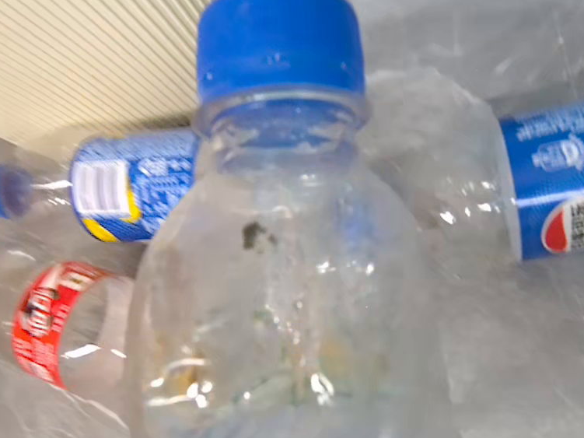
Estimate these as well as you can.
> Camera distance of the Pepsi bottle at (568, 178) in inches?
The Pepsi bottle at (568, 178) sits about 7.4 in away.
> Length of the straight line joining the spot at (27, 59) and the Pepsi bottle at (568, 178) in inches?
My estimate is 9.6 in.
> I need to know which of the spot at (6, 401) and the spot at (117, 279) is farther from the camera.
The spot at (6, 401) is the farther one.
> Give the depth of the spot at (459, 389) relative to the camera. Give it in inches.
Somewhere near 9.1 in.
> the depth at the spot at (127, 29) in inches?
Close to 10.1 in.
